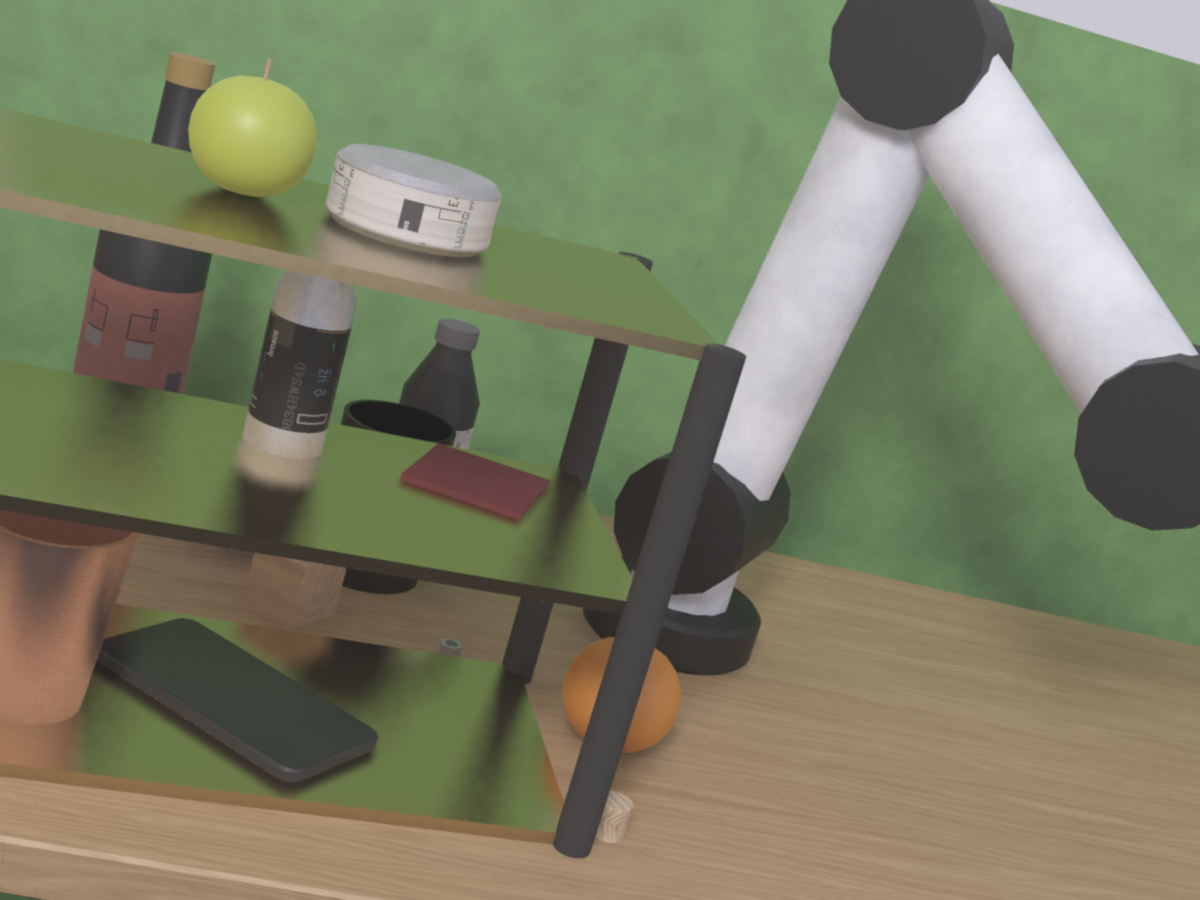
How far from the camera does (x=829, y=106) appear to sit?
137.9 centimetres

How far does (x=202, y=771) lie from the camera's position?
0.799 meters

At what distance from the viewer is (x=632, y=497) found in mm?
1080

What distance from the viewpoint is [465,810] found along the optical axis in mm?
832

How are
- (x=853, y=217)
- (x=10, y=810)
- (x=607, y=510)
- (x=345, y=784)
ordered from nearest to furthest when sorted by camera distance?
(x=10, y=810) → (x=345, y=784) → (x=853, y=217) → (x=607, y=510)

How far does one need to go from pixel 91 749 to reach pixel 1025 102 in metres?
0.647

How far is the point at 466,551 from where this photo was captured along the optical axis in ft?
2.628

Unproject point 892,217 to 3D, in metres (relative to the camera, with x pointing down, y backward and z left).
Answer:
(-0.148, -1.012, -0.186)

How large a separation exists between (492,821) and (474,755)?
0.066m

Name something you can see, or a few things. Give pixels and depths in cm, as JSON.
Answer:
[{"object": "cylinder", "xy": [614, 818], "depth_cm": 85.0}, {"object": "bottle", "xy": [300, 365], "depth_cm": 84.0}]

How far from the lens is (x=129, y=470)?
0.780 meters

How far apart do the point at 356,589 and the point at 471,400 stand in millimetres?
157

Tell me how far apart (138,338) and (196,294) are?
50mm

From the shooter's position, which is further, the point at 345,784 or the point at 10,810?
the point at 345,784

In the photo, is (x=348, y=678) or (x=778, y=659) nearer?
(x=348, y=678)

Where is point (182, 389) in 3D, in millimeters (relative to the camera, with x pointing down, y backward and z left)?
(-43, -1121, 294)

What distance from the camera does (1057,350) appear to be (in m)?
0.933

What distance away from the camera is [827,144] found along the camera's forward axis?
1.013m
